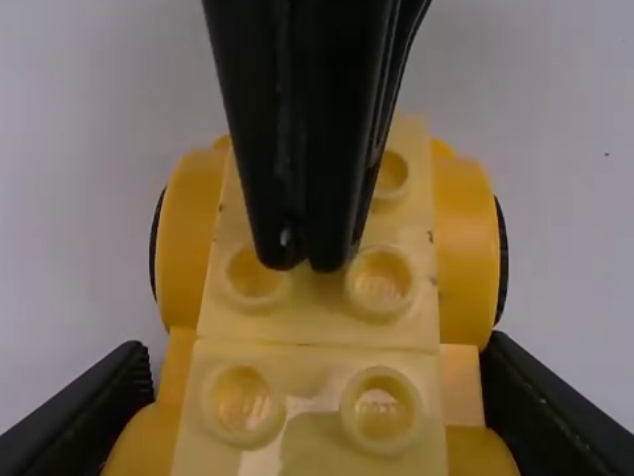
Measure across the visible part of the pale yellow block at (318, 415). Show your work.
Physical size ≈ 3.1 cm
Edges: (182, 415), (441, 415)
Size in pixels = 441 - 182 = 259 px
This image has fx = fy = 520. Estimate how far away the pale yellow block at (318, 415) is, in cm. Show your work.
Depth = focal length × physical size / size in pixels = 520 × 3.1 / 259 = 6.2 cm
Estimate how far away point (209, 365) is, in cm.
6.3
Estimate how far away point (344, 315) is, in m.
0.07
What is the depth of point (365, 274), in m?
0.07
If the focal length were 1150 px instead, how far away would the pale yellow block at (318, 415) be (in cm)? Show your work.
Depth = focal length × physical size / size in pixels = 1150 × 3.1 / 259 = 13.8 cm
